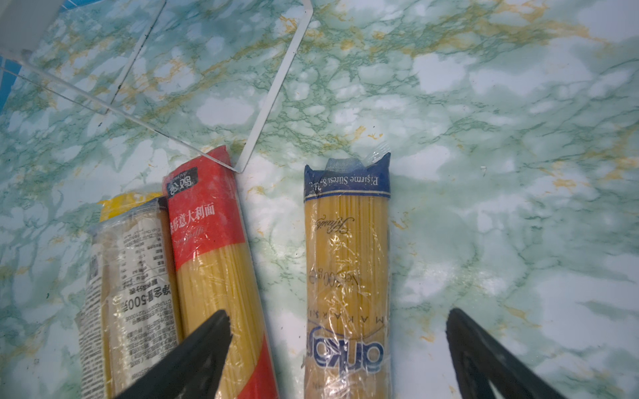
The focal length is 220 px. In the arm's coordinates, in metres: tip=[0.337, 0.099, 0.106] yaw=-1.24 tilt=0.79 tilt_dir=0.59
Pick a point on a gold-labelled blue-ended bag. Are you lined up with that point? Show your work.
Gold-labelled blue-ended bag: at (347, 263)
Where the gripper would land if lowered vertically: (356, 300)
Gap right in the picture ≈ -0.005 m
Gap up in the picture ≈ 0.023 m
Picture right, in the arm's axes = (cos(yaw), sin(yaw)) = (cos(-1.24), sin(-1.24)) = (0.325, -0.946)
Picture up, in the arm's axes = (-sin(yaw), cos(yaw)) = (0.946, 0.325)
Move = gap right × picture right + gap up × picture up = -0.005 × (0.325, -0.946) + 0.023 × (0.946, 0.325) = (0.020, 0.012) m
Goal = tip + move = (0.337, 0.099) + (0.020, 0.012) = (0.357, 0.111) m
Distance to move = √(0.020² + 0.012²) = 0.023 m
Lined up (within 0.02 m)? 0.023 ≥ 0.02, so no
